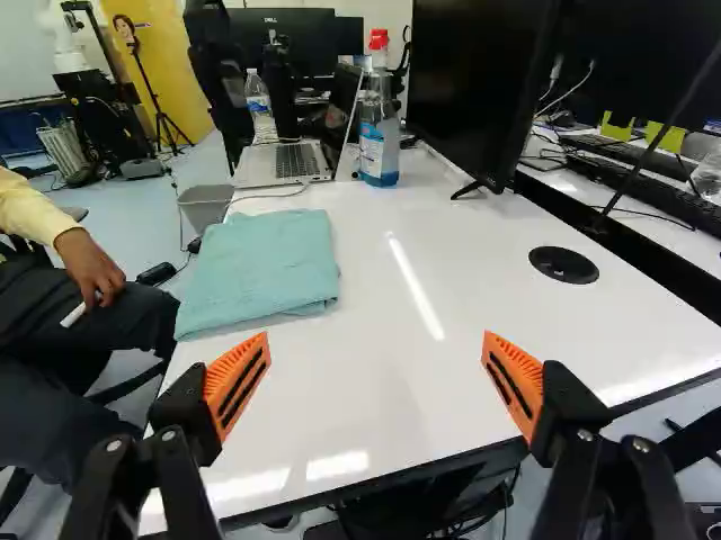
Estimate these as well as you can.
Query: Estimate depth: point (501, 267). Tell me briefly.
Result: Close to 37.9 cm.
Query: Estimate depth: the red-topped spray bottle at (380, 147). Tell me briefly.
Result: Close to 54.9 cm.
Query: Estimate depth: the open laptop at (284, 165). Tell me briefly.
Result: Close to 67.5 cm.
